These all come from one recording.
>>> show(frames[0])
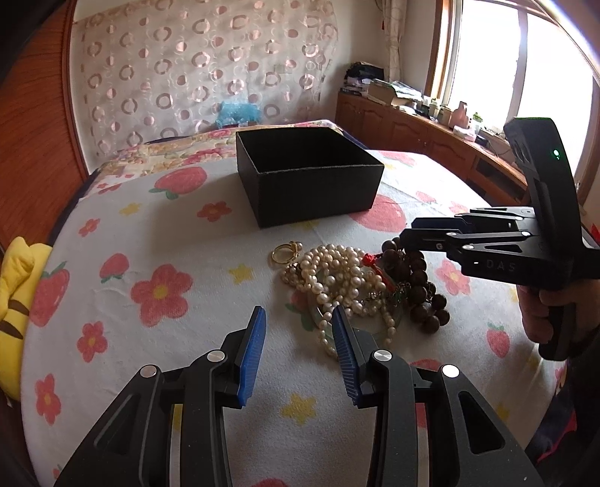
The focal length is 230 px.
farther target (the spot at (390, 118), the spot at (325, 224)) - The spot at (390, 118).
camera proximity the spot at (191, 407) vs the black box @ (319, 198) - The spot at (191, 407).
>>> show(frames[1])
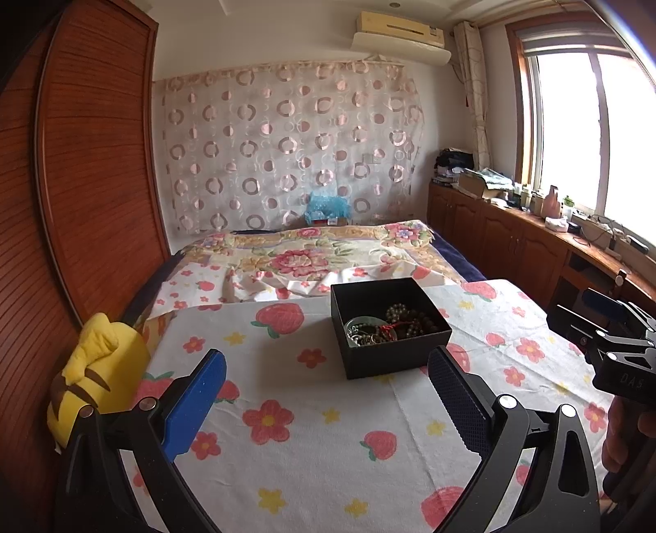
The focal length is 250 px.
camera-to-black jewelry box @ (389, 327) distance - 31.6 cm.
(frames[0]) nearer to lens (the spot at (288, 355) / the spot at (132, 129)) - The spot at (288, 355).
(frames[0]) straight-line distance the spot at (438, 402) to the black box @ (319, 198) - 18.6 cm.
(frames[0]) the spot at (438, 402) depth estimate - 5.3 cm.
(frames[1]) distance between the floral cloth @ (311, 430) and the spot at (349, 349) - 9.5 cm.
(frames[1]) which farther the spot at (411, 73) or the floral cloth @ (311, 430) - The spot at (411, 73).
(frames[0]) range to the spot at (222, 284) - 16.5 cm.
